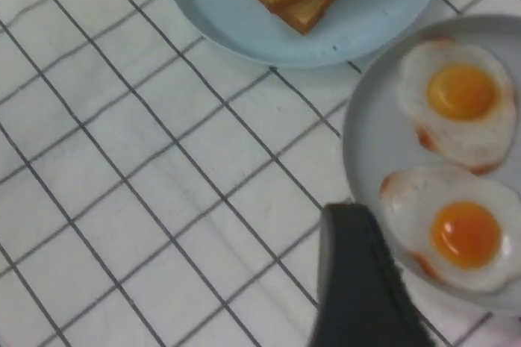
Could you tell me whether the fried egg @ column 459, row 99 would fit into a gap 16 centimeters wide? yes
